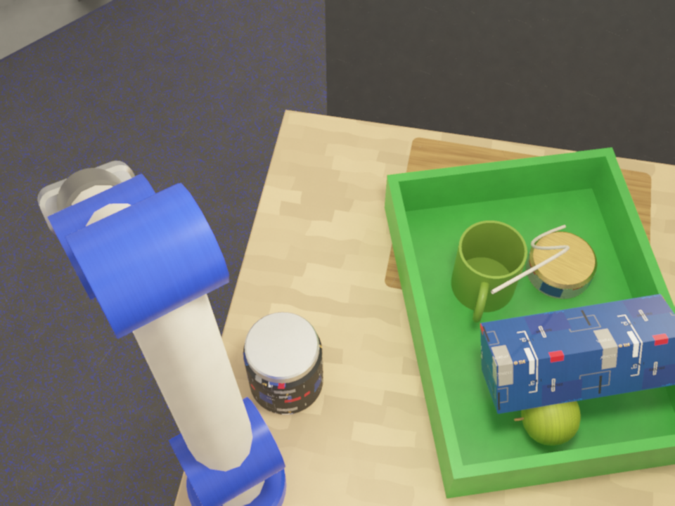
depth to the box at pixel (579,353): 916 millimeters.
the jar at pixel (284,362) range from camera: 950 millimeters.
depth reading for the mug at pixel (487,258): 1133 millimeters.
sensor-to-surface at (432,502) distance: 976 millimeters.
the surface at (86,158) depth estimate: 2317 millimeters.
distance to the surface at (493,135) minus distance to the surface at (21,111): -632 millimeters.
